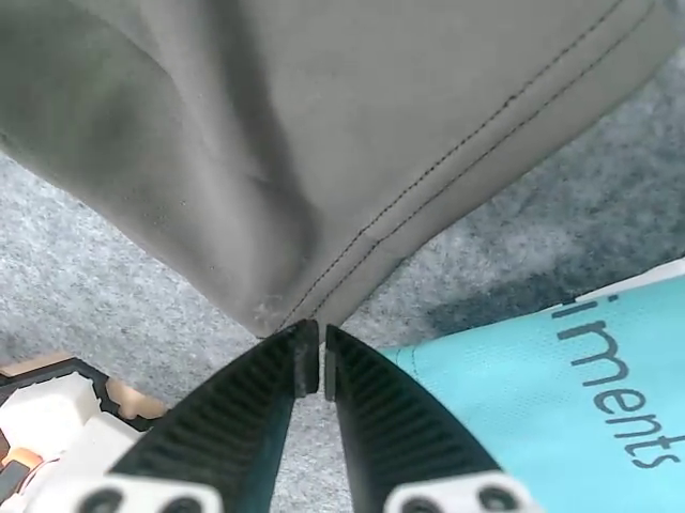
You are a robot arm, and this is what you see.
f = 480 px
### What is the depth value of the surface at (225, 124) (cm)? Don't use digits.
fifteen centimetres

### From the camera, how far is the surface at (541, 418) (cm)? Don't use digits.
fifteen centimetres

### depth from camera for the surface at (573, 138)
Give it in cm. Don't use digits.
fourteen centimetres

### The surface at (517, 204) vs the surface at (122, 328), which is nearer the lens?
the surface at (517, 204)

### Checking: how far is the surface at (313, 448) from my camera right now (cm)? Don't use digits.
twenty-five centimetres

